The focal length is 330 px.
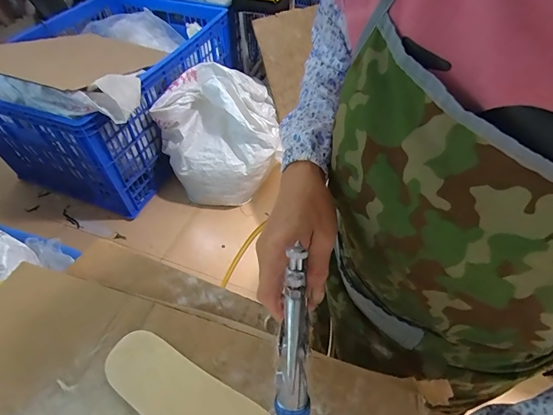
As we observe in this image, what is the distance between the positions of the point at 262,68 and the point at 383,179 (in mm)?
2087

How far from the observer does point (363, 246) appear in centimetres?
31.1

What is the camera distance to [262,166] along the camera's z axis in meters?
1.41

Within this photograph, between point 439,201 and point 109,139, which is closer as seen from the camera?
point 439,201

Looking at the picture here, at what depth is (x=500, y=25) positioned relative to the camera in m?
0.16

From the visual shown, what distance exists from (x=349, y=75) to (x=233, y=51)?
1.70m

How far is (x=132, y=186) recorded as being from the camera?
4.590 ft

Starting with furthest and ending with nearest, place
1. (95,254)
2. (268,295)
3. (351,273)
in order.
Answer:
(95,254), (351,273), (268,295)

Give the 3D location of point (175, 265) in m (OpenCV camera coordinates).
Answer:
(-0.391, 0.222, 1.279)

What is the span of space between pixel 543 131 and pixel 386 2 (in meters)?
0.12

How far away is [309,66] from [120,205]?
4.147 ft

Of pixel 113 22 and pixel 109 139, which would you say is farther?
pixel 113 22

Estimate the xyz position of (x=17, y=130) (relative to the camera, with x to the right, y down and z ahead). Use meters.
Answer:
(-0.904, -0.270, 1.158)

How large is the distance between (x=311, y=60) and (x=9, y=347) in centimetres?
47.7

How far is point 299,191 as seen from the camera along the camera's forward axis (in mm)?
295

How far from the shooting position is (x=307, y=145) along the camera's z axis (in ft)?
1.03

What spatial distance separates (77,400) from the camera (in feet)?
1.15

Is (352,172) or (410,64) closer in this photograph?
(410,64)

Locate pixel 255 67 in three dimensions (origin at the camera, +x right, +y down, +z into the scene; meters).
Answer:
(-0.127, -0.848, 2.018)

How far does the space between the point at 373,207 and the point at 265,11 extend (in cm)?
185.7

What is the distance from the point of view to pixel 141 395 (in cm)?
35.0

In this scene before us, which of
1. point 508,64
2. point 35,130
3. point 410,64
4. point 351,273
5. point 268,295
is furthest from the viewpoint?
point 35,130

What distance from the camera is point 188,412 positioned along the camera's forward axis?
1.125 feet
